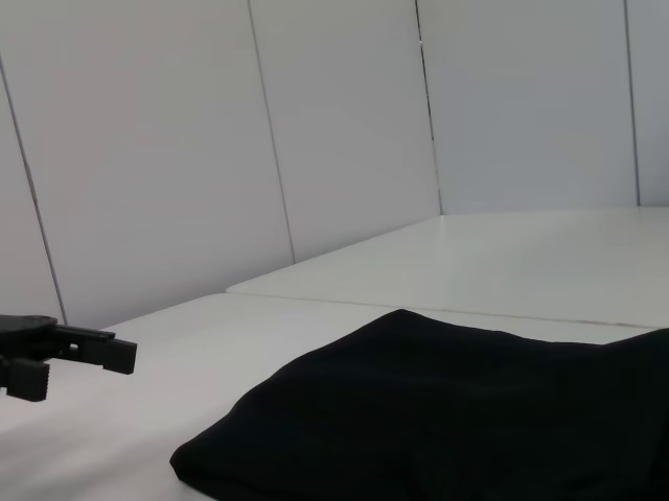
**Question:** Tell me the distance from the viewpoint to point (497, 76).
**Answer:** About 1170 mm

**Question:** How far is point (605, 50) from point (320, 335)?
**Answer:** About 711 mm

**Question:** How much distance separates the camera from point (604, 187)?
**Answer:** About 1085 mm

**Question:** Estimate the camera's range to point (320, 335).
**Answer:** About 642 mm

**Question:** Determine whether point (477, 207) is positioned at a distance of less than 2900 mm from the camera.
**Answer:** Yes

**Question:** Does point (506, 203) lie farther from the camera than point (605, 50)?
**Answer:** Yes

